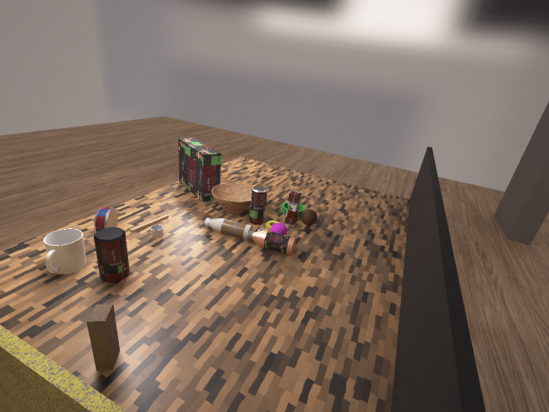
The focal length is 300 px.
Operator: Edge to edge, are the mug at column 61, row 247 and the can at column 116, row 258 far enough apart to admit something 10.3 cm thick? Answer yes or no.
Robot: No
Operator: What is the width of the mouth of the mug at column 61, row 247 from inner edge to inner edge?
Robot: About 7.6 cm
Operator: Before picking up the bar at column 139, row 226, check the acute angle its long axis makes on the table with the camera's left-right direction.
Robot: About 58°
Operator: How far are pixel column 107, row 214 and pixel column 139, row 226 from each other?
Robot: About 10.9 cm
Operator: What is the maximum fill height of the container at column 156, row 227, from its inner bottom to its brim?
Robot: About 2.5 cm
